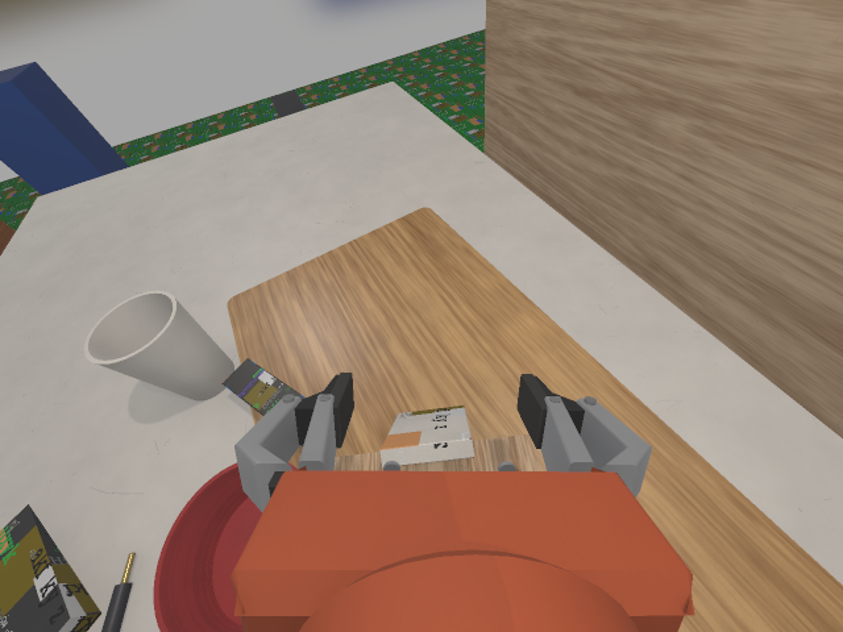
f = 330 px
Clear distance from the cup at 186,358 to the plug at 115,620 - 12 centimetres
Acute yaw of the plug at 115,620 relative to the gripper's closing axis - 78 degrees
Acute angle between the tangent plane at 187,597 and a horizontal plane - 81 degrees
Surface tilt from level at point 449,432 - 54 degrees
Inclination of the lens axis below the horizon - 52 degrees
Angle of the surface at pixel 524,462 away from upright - 90 degrees
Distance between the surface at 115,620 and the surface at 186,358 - 17 centimetres
